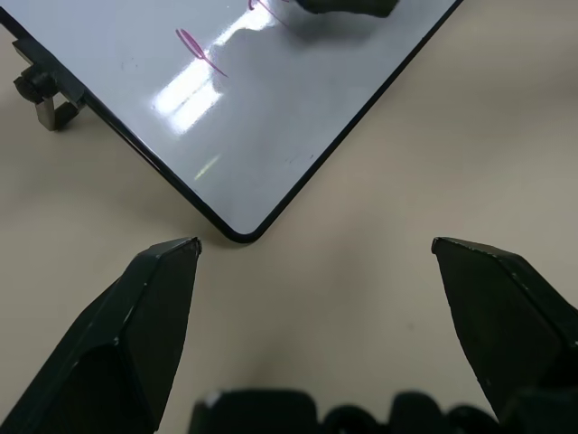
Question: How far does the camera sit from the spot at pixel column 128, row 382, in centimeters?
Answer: 6.1

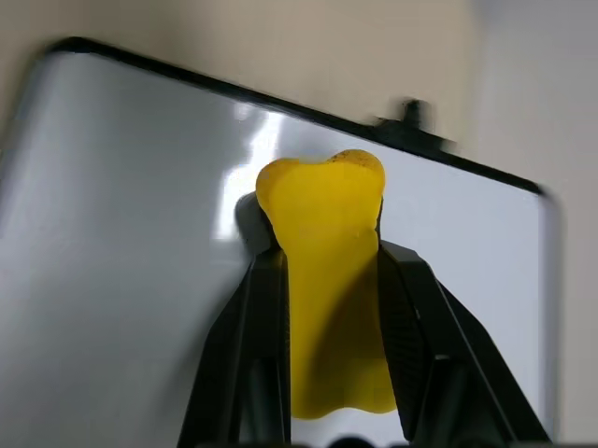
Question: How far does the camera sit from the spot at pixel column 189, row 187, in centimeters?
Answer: 9.9

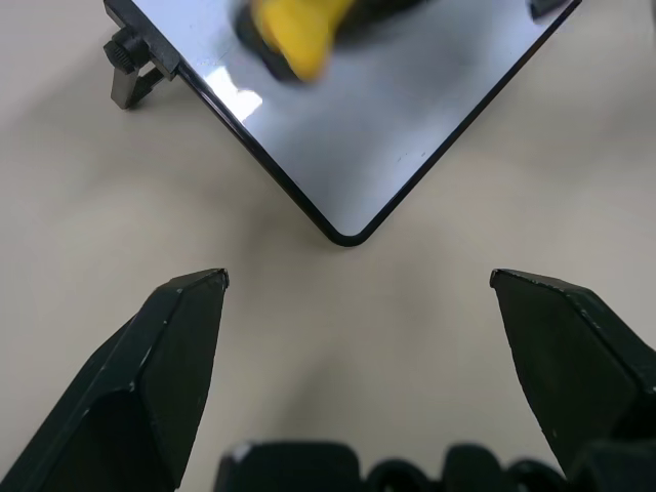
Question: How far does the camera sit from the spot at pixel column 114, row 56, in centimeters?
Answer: 15.1

